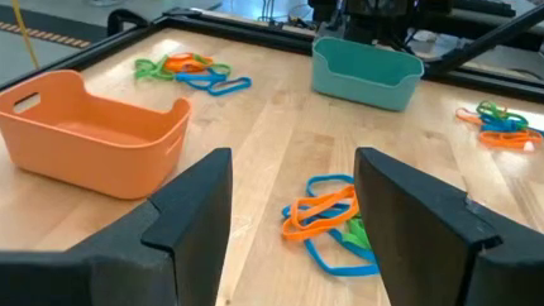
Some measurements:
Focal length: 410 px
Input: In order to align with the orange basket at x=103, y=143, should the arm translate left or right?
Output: My answer: left.
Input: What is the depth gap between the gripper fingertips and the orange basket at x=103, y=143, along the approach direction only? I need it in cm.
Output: It's 18 centimetres.
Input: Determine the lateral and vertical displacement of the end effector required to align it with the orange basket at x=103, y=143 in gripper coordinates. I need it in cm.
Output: Move 12 centimetres left and 8 centimetres down.
